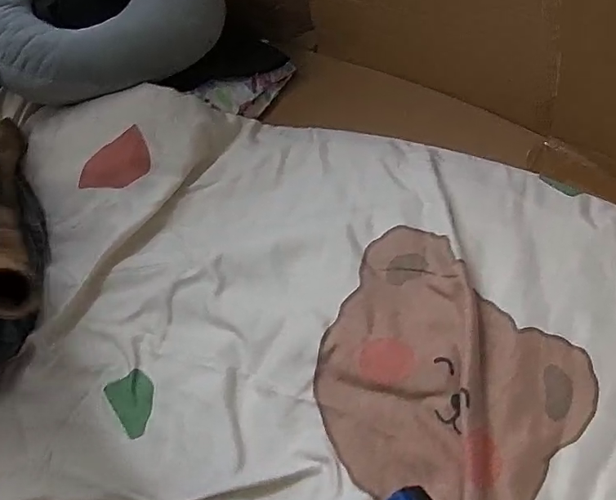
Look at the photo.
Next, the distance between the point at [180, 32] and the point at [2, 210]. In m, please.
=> 0.254m.
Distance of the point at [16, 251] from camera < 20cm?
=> No.
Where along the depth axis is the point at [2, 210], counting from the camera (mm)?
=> 430mm.
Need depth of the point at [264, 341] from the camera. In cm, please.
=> 34.9cm.
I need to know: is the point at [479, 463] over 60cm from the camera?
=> No.
